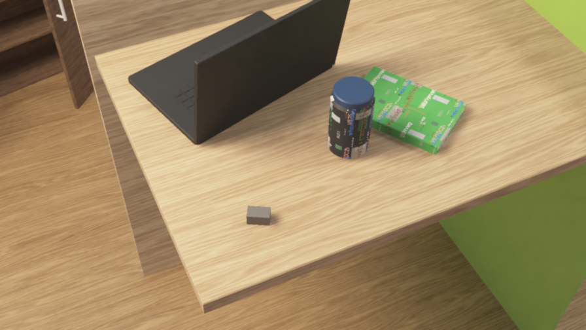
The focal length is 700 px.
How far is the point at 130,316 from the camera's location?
206.1 cm

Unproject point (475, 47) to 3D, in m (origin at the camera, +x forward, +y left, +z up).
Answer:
(1.472, -0.381, 0.246)

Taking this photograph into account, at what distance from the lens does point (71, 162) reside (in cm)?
245.5

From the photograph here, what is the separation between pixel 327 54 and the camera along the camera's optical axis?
1.366m

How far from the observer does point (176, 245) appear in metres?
1.131

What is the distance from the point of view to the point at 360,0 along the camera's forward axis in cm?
157.6

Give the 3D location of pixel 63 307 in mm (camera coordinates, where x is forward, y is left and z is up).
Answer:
(2078, 677, -420)

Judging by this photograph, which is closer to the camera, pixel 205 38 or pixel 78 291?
pixel 205 38

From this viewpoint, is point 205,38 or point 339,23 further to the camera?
point 205,38

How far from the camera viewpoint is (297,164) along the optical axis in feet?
4.096

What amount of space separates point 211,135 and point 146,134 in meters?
0.121

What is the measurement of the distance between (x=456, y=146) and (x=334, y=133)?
0.770ft

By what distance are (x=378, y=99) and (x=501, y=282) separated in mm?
977

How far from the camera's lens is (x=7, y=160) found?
245.9 centimetres

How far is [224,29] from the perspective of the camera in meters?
1.481

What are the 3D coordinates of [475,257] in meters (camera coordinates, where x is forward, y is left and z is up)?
(2.157, -0.560, -0.284)

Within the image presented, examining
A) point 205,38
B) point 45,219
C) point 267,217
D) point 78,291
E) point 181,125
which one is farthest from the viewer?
point 45,219

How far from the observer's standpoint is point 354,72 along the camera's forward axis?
4.639 ft

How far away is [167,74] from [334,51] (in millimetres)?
331

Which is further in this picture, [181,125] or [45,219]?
[45,219]

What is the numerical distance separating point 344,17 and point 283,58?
0.148 metres

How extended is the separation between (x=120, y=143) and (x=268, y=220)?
27.84 inches

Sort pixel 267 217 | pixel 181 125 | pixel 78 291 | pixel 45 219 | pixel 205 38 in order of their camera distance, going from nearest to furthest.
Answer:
1. pixel 267 217
2. pixel 181 125
3. pixel 205 38
4. pixel 78 291
5. pixel 45 219
